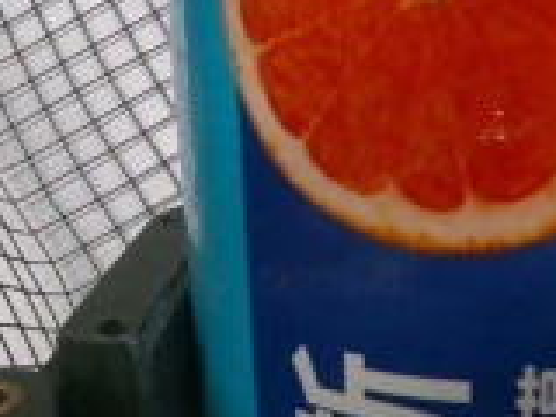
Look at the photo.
Taking depth into account, point <140, 185> and point <165, 123> are 2.4 centimetres apart.
Taking depth into account, point <321, 328> and point <85, 95> are 23.9 centimetres apart.
Taking depth into account, point <137, 203> and point <443, 206> are 22.4 centimetres apart.
Out of point <140, 185> and point <443, 206>, closest to the camera is point <443, 206>.
Relative to the camera, point <165, 123> sits at a depth of 27.4 centimetres.
Of point <85, 95> and point <321, 328>, the one nearer the lens is point <321, 328>.
The estimated depth of point <436, 404> from the camera is 5.9 centimetres.
The distance from the camera to point <137, 203> comes out to 27.1 centimetres.
